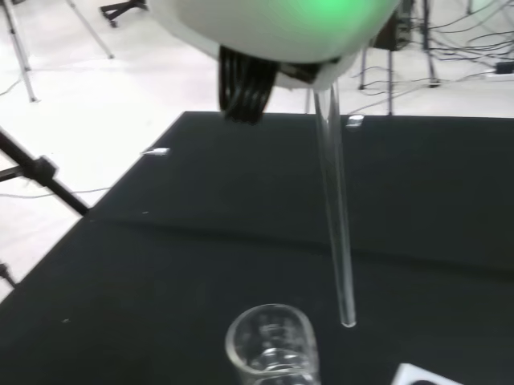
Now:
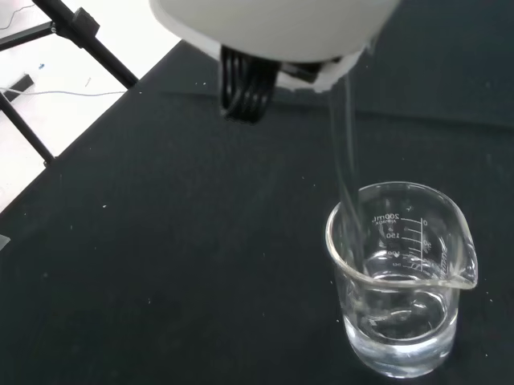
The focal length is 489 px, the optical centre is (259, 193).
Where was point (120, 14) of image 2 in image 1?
[60, 116]
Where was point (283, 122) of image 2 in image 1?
[206, 246]
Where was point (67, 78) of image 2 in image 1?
hidden
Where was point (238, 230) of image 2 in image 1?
[171, 336]
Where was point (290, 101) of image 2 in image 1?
[212, 228]
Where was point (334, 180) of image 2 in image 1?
[243, 293]
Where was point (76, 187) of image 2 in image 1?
[39, 305]
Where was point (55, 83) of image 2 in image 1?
out of view
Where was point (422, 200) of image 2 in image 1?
[287, 315]
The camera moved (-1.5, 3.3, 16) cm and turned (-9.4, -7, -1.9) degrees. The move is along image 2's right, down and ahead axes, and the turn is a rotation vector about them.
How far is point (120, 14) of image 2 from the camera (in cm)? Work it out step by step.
Match in image 1: (60, 116)
Lens distortion: small
With the camera's turn undone = (60, 116) rotated by (9.4, 7, 1.9) degrees = (124, 30)
Shift in y = 30 - 14 = 16 px
Pixels from centre = 30 - 193 = -163 px
Depth = (focal length * move down - pixels from centre * move ahead) / shift = (489 * 3.3 - (-163) * 16) / 16 = (1613.7 - (-2608)) / 16 = 4221.7 / 16 = 263.9 cm
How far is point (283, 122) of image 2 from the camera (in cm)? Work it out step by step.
Match in image 1: (206, 246)
Lens distortion: small
With the camera's turn undone = (206, 246) rotated by (9.4, 7, 1.9) degrees = (266, 165)
Shift in y = 165 - 122 = 43 px
Pixels from centre = 165 - 193 = -28 px
Depth = (focal length * move down - pixels from centre * move ahead) / shift = (489 * 3.3 - (-28) * 16) / 43 = (1613.7 - (-448)) / 43 = 2061.7 / 43 = 47.9 cm
